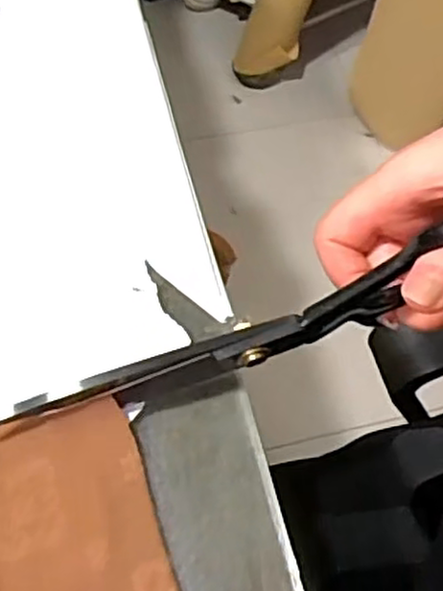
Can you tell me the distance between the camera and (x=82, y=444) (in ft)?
1.00

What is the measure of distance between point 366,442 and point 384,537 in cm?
10.6

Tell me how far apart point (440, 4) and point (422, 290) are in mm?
1107

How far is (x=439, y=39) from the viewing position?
1238 millimetres

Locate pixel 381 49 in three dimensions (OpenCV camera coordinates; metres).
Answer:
(0.285, -0.439, 1.258)

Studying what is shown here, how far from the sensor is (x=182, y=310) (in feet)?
1.14

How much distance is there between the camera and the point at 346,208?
31.6 centimetres

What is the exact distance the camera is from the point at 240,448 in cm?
32.0

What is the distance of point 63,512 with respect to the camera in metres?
0.29

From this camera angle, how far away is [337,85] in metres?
1.43

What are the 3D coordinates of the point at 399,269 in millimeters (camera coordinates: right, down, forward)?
(70, -11, 281)

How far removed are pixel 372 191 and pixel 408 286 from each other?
0.07 m

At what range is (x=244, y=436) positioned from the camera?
1.061ft

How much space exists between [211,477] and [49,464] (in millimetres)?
67

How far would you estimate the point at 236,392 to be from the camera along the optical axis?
33.4cm

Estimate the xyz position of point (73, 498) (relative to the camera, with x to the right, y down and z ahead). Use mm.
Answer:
(-59, 81, 298)
